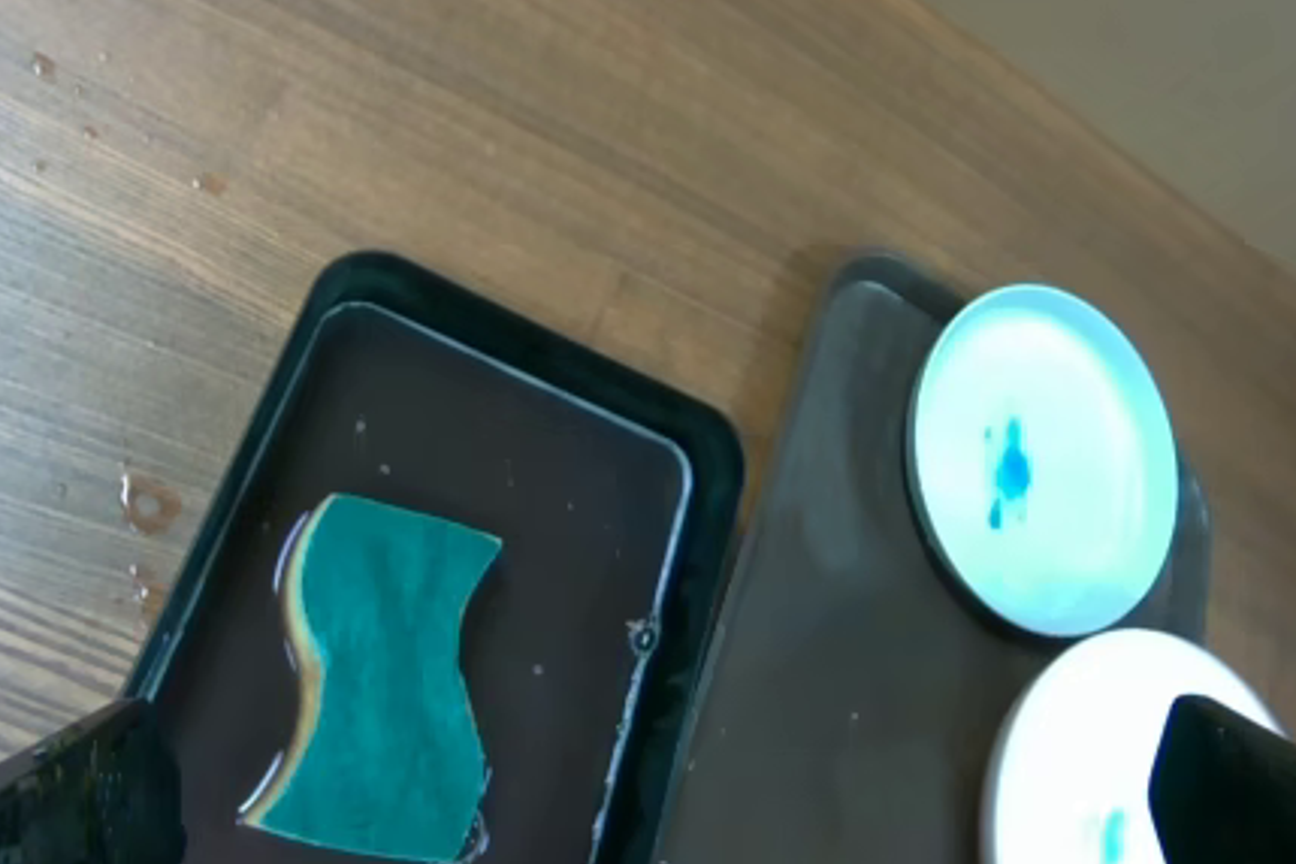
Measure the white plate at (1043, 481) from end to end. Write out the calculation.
Physical span ≈ 18.8 cm
Opposite edges: (986, 294), (1098, 629)
Span in pixels = √((1098 - 986)² + (629 - 294)²) = 353 px
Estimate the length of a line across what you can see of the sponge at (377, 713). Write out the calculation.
Physical span ≈ 11.3 cm
Opposite edges: (354, 853), (412, 510)
Span in pixels = √((412 - 354)² + (853 - 510)²) = 348 px
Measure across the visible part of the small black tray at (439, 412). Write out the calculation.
Physical span ≈ 19.7 cm
Opposite edges: (181, 573), (688, 703)
Span in pixels = √((688 - 181)² + (703 - 573)²) = 523 px
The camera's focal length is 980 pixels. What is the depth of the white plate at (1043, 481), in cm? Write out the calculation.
Depth = focal length × physical span / span in pixels = 980 × 18.8 / 353 = 52.2 cm
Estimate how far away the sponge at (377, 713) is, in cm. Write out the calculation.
Depth = focal length × physical span / span in pixels = 980 × 11.3 / 348 = 31.8 cm
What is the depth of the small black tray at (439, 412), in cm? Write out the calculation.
Depth = focal length × physical span / span in pixels = 980 × 19.7 / 523 = 36.9 cm
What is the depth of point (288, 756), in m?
0.32
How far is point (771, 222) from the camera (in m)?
0.51
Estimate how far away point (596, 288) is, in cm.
44.8
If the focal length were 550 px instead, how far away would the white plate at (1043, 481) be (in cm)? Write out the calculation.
Depth = focal length × physical span / span in pixels = 550 × 18.8 / 353 = 29.3 cm
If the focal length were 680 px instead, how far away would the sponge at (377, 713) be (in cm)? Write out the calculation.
Depth = focal length × physical span / span in pixels = 680 × 11.3 / 348 = 22.1 cm
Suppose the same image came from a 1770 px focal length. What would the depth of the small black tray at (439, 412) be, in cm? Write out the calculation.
Depth = focal length × physical span / span in pixels = 1770 × 19.7 / 523 = 66.7 cm
